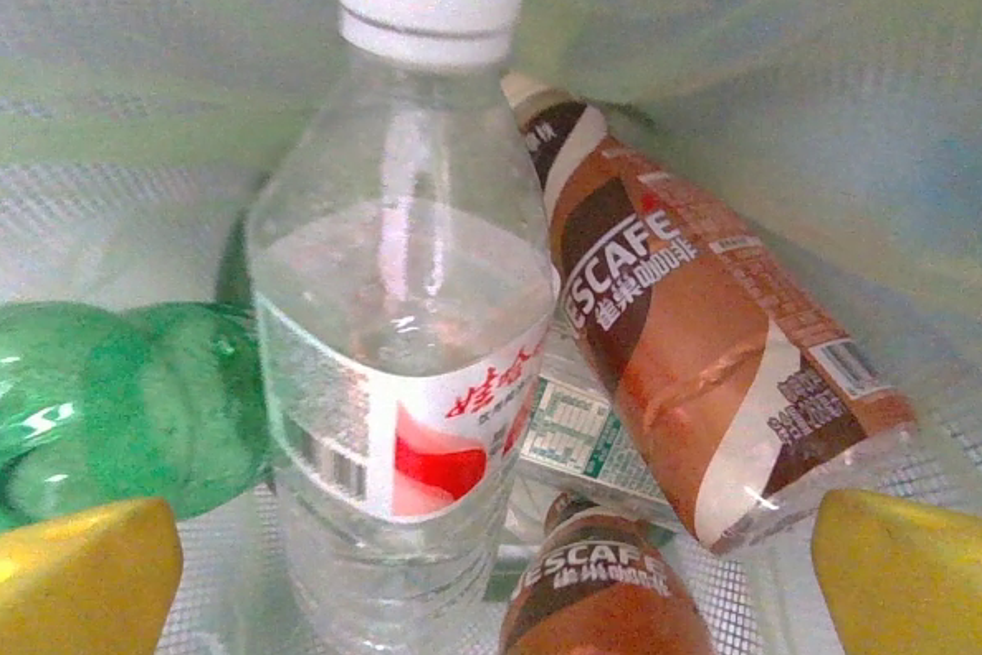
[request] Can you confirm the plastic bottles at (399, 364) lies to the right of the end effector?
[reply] no
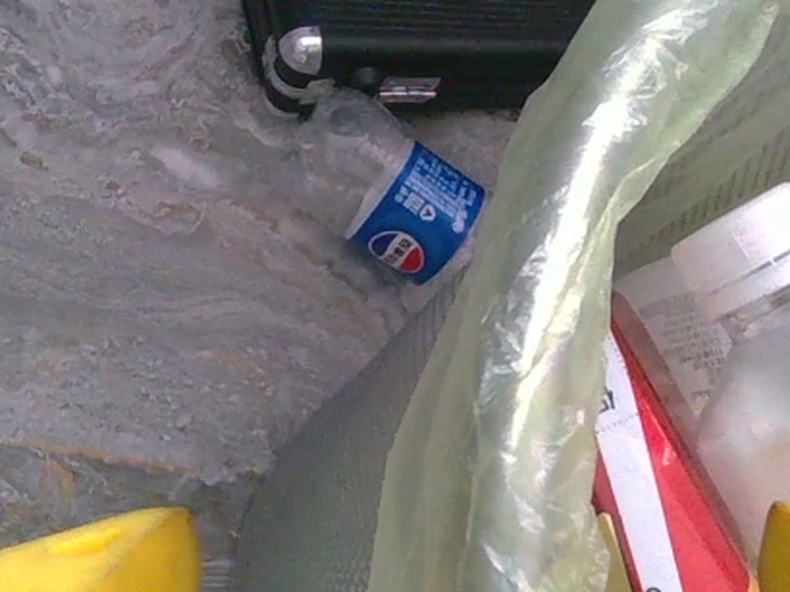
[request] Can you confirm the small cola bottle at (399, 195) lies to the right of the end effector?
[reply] no
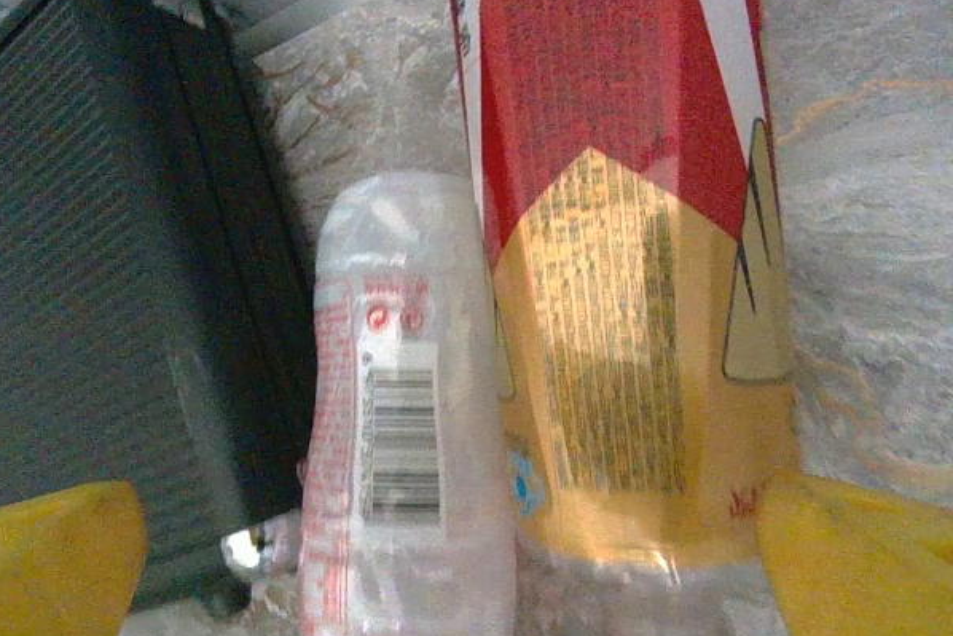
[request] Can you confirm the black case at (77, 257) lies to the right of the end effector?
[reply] no
